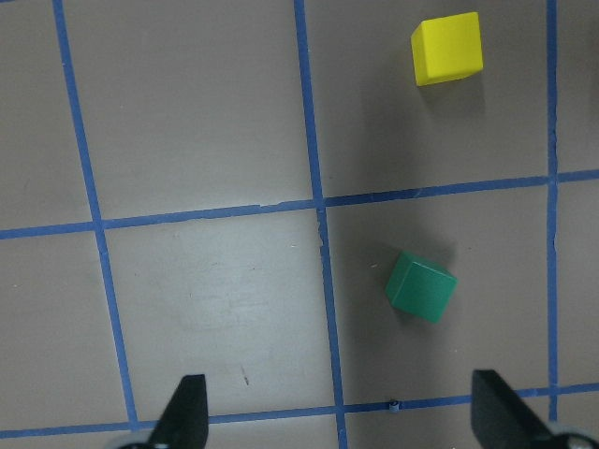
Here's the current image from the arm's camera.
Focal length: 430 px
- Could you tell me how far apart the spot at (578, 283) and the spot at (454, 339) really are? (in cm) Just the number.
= 14.4
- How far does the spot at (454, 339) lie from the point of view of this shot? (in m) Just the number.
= 0.478
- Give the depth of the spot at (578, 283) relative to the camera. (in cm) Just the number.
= 46.4
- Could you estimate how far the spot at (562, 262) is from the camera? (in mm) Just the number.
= 461
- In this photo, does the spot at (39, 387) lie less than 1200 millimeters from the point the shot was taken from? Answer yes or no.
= yes
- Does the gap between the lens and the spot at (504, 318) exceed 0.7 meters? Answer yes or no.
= no
